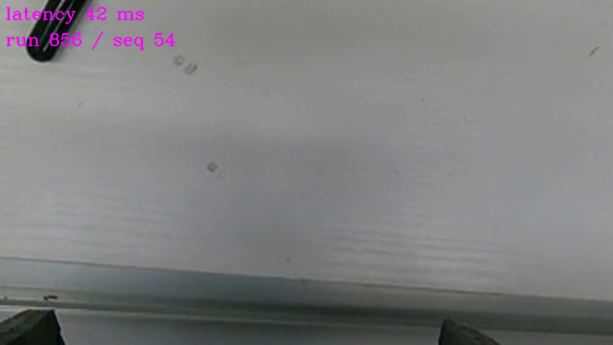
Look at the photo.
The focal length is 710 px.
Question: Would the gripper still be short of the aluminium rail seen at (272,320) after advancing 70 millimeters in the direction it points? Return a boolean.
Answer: true

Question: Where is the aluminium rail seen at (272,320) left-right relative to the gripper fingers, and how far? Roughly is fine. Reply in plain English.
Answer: 6 millimeters right to line up with the aluminium rail seen at (272,320).

